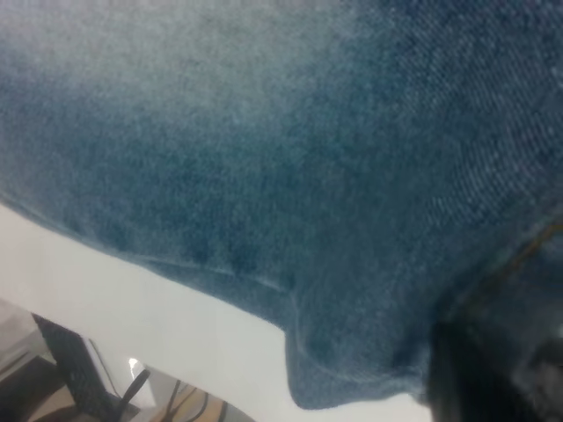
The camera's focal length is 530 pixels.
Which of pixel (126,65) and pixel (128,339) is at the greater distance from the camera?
Pixel (128,339).

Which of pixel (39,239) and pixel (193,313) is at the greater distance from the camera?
Pixel (39,239).

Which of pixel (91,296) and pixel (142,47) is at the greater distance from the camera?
Pixel (91,296).

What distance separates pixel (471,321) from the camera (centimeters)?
11.3 centimeters.

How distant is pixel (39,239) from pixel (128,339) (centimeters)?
5.3 centimeters.

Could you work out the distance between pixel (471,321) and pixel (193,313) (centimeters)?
9.7 centimeters.

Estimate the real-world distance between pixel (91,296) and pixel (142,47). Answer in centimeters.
11.7 centimeters.

